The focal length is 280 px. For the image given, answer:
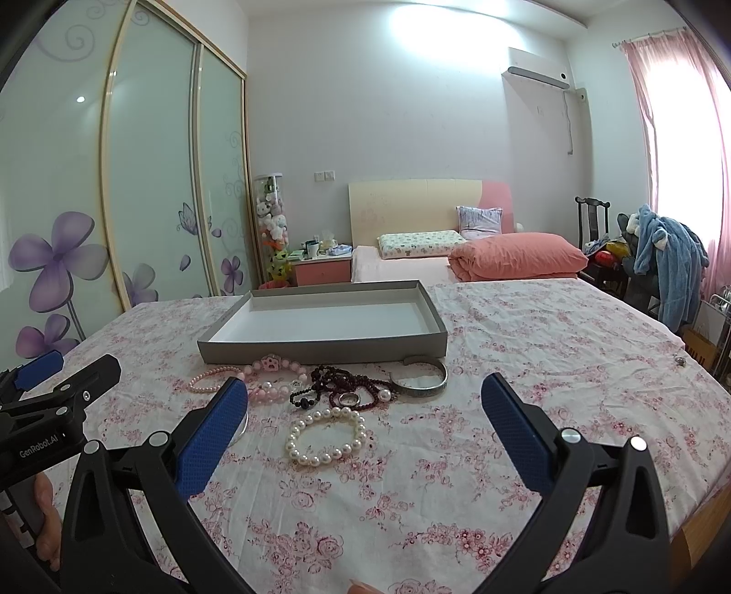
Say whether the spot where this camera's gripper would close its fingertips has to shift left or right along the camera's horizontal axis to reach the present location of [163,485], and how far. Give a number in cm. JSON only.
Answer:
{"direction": "left", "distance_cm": 4.8}

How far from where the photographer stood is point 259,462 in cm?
19.5

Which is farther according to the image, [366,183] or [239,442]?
[366,183]

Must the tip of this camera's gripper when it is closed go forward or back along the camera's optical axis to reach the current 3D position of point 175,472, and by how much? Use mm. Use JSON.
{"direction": "back", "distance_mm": 77}

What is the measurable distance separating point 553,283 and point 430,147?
2.06m

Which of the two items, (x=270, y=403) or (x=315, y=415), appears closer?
(x=315, y=415)

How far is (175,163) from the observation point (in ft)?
3.91

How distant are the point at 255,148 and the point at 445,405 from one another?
2.58 m

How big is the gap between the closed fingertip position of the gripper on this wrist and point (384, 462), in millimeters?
116

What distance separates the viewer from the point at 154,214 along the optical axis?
1064mm

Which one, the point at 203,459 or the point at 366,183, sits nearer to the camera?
the point at 203,459

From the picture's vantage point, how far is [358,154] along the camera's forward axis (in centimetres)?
218.8

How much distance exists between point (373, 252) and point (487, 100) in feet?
6.10

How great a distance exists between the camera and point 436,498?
0.16 meters

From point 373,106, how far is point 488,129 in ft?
3.52

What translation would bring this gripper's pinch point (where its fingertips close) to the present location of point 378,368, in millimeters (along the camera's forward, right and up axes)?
(191, 15, -47)

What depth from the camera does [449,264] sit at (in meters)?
1.79

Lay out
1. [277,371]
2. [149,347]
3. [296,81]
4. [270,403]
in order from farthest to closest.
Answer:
[296,81] → [149,347] → [277,371] → [270,403]

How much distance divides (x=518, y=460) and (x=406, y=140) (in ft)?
8.28

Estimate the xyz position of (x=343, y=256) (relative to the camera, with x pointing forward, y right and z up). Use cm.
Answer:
(213.5, -16.5, 30.9)

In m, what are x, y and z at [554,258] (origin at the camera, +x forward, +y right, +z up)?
(1.177, 0.953, 0.190)

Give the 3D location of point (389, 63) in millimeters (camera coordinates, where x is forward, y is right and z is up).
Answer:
(1884, 215, 2089)

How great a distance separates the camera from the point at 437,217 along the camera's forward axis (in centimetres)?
229.9

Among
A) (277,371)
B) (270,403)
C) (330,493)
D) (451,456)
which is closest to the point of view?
(330,493)

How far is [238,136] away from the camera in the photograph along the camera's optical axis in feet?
6.37

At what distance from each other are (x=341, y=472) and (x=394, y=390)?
11.3 cm

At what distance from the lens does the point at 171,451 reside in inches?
2.19
